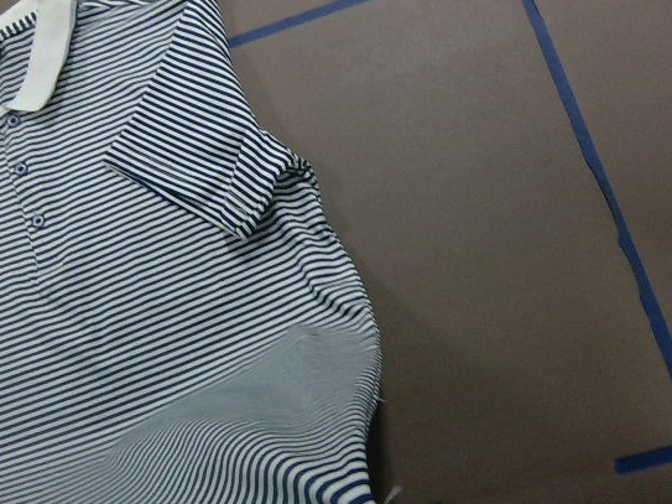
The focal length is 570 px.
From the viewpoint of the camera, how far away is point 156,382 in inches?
17.08

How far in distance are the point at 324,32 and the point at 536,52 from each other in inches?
6.79

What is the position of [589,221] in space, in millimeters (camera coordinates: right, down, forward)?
(185, -23, 422)

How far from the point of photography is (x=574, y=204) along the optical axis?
0.43 meters

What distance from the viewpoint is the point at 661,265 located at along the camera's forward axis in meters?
0.41

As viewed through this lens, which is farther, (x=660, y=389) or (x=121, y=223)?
(x=121, y=223)

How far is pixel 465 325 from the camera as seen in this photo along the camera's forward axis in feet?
1.38

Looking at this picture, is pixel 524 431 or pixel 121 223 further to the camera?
pixel 121 223

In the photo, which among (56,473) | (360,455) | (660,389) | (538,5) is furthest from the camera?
(538,5)

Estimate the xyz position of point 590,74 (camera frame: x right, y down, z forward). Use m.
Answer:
(0.196, -0.136, 0.443)

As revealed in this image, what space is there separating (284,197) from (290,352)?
0.12 m

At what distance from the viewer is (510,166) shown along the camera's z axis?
17.25 inches

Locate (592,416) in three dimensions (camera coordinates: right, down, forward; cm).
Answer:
(17.5, 11.3, 39.6)

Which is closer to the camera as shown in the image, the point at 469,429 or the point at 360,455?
the point at 360,455

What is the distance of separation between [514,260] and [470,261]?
0.03m

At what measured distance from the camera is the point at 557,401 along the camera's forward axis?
0.40 metres

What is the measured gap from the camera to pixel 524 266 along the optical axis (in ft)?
1.39

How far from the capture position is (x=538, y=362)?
0.41 m

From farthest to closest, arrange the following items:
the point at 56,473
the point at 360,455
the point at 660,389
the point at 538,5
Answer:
the point at 538,5
the point at 56,473
the point at 660,389
the point at 360,455

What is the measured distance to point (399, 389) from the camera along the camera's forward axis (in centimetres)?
41.8

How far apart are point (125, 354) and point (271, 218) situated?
15.5 cm

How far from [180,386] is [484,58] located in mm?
350

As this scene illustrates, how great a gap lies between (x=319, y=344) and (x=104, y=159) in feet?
0.80
